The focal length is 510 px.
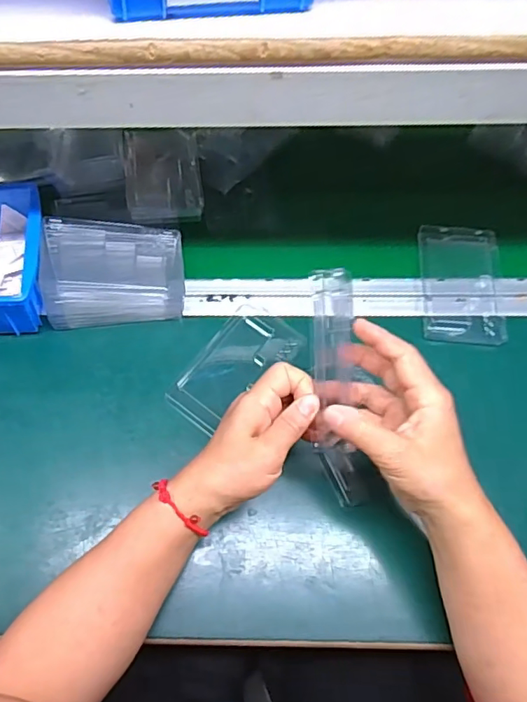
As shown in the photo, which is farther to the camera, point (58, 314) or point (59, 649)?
point (58, 314)

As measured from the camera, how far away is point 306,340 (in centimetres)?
48.8

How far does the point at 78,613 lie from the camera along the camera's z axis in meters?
0.311

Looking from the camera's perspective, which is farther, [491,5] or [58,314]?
[58,314]

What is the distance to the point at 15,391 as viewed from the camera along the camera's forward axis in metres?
0.441

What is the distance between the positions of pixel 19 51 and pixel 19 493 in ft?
1.047

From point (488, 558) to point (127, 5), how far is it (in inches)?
16.24

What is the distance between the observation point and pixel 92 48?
328 mm

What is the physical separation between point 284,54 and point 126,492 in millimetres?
335

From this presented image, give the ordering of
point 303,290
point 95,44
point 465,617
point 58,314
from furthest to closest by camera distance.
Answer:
point 303,290 > point 58,314 > point 465,617 > point 95,44

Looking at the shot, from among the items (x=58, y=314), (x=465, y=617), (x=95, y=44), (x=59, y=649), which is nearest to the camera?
(x=59, y=649)

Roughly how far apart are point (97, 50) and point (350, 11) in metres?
0.154

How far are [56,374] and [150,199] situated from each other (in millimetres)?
203

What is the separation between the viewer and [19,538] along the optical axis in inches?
15.06

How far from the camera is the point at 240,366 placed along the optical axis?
488mm

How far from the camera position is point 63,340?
1.559 feet

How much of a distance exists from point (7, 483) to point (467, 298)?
18.45 inches

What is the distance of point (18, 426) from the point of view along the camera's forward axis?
1.396 feet

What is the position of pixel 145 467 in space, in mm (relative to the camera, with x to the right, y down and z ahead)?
(-109, 108, 433)

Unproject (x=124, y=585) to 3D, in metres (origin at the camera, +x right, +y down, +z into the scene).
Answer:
(-0.098, 0.166, 0.320)

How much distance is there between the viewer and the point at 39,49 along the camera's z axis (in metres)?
0.320

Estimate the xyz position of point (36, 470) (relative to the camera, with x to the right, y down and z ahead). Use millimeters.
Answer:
(-203, 108, 411)

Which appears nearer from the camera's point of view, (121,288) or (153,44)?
(153,44)
